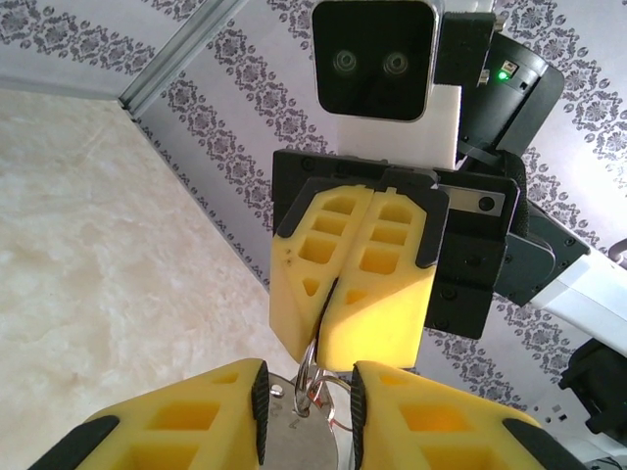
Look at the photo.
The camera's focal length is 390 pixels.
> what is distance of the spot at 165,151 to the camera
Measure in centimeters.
Approximately 77.9 cm.
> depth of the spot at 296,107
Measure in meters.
The camera is 0.703 m from the spot at 296,107.
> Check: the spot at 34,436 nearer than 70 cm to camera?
Yes.
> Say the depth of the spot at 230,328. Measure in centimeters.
It's roughly 55.5 cm from the lens.
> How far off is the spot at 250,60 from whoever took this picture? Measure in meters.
The camera is 0.699 m from the spot at 250,60.
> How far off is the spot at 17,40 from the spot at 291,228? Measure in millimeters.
Somewhere around 562 mm.
